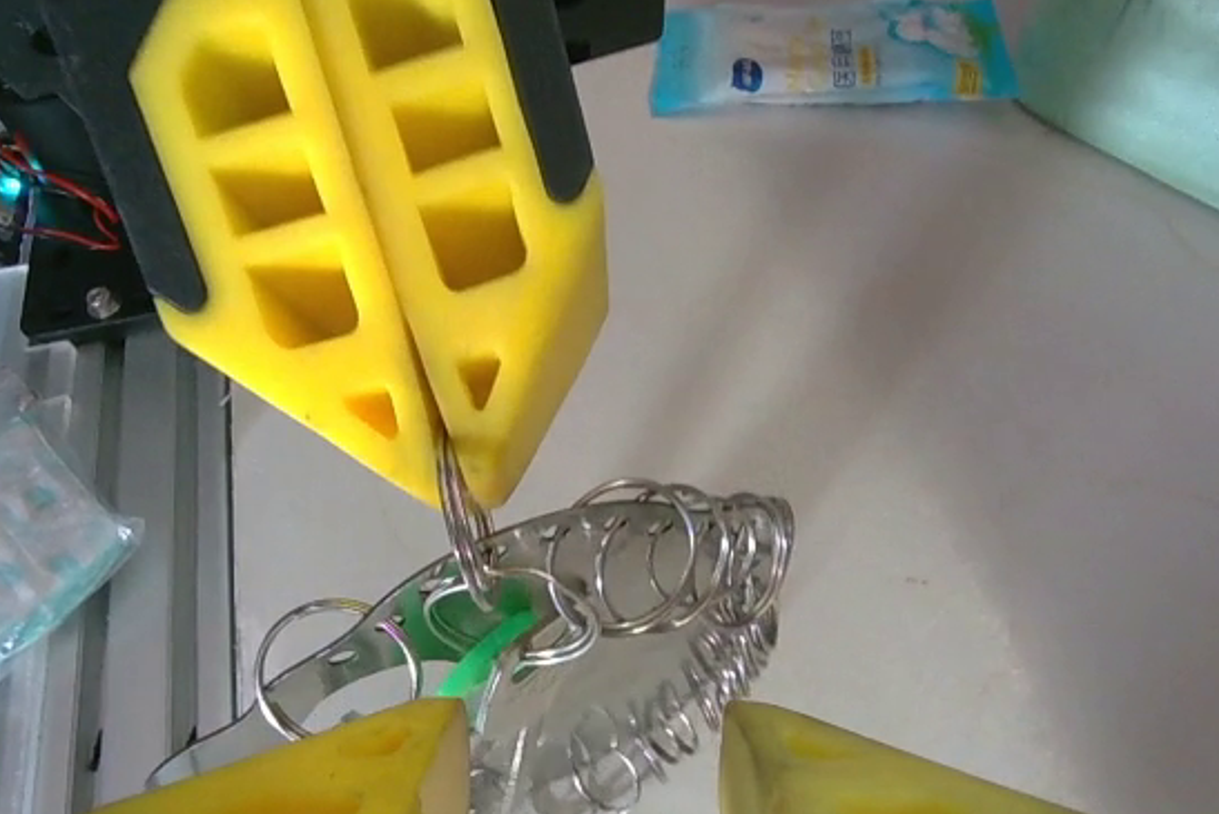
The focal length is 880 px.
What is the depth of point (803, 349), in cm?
35.2
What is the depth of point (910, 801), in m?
0.071
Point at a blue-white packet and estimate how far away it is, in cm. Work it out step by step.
Position in the image: (885, 50)
Endpoints: (658, 61), (1003, 44)
Apparent span = sqrt((1003 - 658)^2 + (61 - 44)^2) = 345 px
Real span: about 17.2 cm
Distance from the camera = focal length * real span / apparent span = 880 * 17.2 / 345 = 43.9 cm
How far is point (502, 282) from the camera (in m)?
0.096
